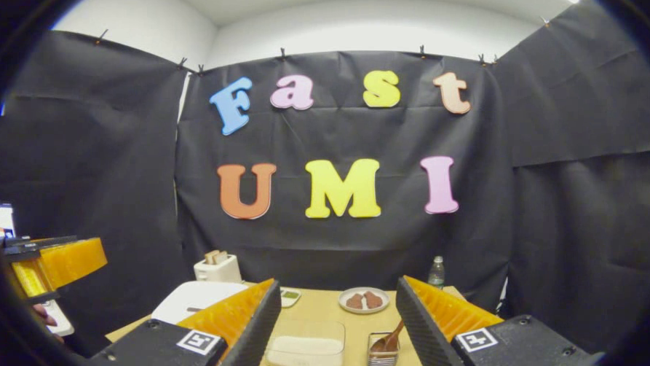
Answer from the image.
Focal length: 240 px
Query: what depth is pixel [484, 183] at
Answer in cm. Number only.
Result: 102.5
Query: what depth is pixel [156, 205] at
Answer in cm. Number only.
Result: 100.5
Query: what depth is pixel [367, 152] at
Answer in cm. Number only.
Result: 116.9
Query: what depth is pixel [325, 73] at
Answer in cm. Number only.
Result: 126.9
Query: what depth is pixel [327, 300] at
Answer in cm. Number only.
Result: 84.6
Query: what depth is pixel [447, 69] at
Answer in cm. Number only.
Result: 121.1
